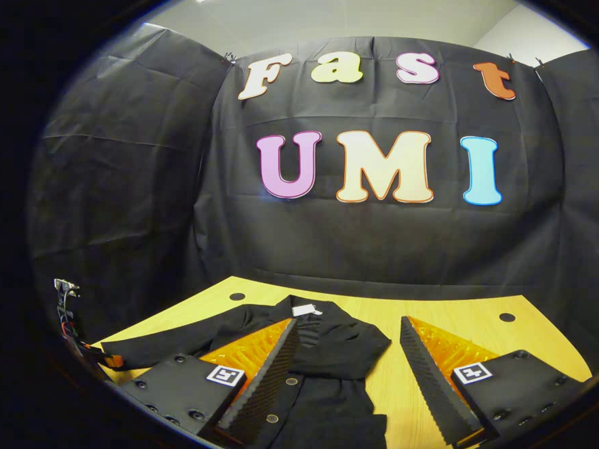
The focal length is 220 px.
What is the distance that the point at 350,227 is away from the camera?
839mm

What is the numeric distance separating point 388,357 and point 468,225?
0.627 m

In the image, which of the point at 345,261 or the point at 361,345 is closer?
the point at 361,345

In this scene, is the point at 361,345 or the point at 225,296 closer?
the point at 361,345

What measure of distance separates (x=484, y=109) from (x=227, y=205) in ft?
4.193

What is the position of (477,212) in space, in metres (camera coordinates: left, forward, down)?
(-0.649, 0.636, -0.063)

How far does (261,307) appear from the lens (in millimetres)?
586

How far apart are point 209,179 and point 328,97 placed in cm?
72.5

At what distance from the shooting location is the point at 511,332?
0.299 meters

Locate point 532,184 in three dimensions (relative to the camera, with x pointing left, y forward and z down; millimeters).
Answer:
(-907, 511, -216)

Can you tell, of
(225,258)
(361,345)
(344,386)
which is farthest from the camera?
(225,258)

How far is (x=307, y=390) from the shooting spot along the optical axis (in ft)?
0.934

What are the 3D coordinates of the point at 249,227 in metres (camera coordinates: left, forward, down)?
(0.231, 1.018, 0.010)

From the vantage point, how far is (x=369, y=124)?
2.573ft

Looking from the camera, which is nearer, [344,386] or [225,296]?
[344,386]

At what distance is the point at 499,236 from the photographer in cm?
60.1

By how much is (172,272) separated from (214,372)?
3.585 feet

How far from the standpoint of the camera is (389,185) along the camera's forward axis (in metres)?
0.766

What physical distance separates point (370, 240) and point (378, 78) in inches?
32.58

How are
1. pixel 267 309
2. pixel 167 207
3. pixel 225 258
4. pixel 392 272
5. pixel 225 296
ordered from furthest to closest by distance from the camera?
1. pixel 225 258
2. pixel 167 207
3. pixel 392 272
4. pixel 225 296
5. pixel 267 309

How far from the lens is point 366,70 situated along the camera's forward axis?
77.0 centimetres

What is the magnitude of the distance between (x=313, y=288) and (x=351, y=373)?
61.9 cm

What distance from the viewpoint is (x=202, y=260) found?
1127 mm
